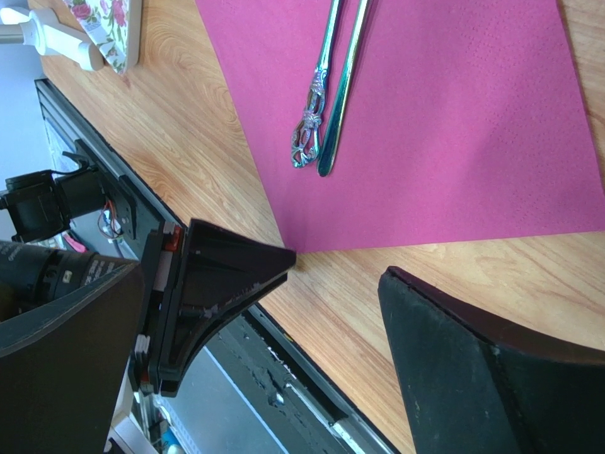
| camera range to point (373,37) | 19.9 cm. |
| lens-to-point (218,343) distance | 47.4 cm. |
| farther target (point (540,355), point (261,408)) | Point (261,408). |
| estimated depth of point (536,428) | 6.8 cm. |
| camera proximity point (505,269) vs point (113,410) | Point (113,410). |
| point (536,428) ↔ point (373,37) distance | 18.0 cm. |
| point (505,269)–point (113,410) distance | 17.2 cm. |
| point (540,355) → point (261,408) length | 42.2 cm. |
